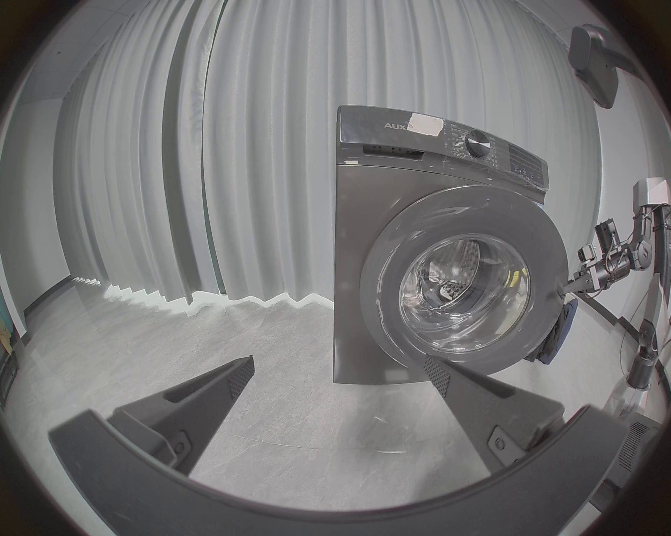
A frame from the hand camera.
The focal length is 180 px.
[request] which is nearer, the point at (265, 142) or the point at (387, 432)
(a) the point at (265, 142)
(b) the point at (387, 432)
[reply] (b)
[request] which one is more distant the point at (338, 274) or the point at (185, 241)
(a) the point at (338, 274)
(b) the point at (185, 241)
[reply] (b)
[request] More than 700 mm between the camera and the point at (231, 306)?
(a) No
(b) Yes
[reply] (b)
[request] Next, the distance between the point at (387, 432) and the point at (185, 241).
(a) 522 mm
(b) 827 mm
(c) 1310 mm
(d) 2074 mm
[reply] (c)
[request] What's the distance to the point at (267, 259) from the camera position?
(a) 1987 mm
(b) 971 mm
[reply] (b)
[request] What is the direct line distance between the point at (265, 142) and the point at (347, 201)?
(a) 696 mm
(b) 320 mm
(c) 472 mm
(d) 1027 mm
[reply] (a)
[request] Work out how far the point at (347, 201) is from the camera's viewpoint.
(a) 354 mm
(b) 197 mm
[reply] (a)
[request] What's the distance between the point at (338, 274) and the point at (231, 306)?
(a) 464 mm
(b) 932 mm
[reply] (b)
